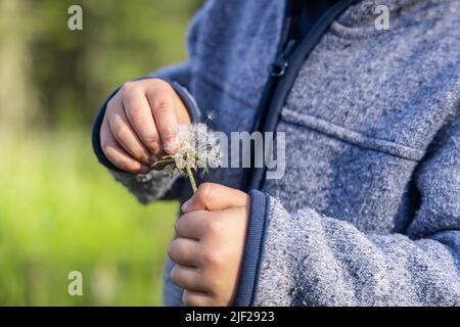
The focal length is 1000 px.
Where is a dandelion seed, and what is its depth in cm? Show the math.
Pixel: (193, 151)
Edges: (175, 172), (211, 132)
Apparent span = √((211 - 175)² + (172 - 132)²) = 54 px
Real span ≈ 2.8 cm
Distance from the camera = focal length · real span / apparent span = 1000 · 2.8 / 54 = 51.9 cm
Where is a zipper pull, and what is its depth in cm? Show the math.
Pixel: (282, 60)
Edges: (273, 76), (293, 40)
Apparent span = √((293 - 273)² + (76 - 40)²) = 41 px
Real span ≈ 2.6 cm
Distance from the camera = focal length · real span / apparent span = 1000 · 2.6 / 41 = 63.4 cm
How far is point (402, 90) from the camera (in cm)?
57.8
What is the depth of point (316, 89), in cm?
61.5
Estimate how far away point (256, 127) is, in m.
0.63
